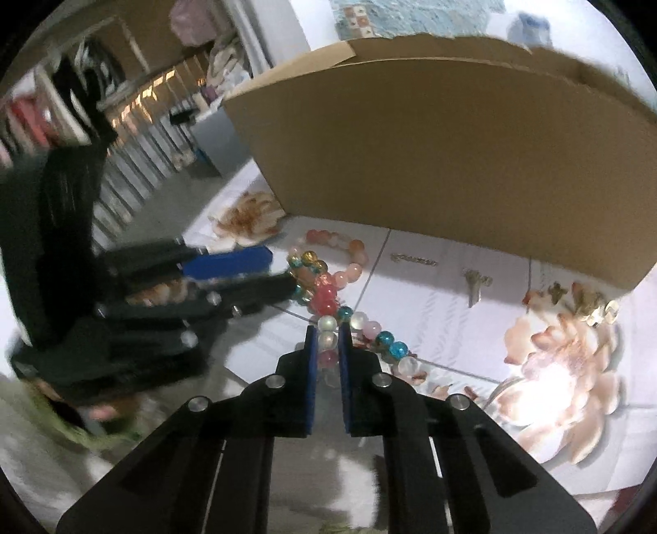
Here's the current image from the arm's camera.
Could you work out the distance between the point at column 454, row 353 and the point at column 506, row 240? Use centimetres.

7.9

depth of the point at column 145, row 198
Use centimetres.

188.3

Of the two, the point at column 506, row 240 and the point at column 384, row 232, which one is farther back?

point at column 384, row 232

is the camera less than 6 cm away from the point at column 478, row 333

nope

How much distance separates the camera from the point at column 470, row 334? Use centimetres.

11.1

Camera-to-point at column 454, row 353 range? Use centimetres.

10.8

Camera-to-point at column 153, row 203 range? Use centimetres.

172.4

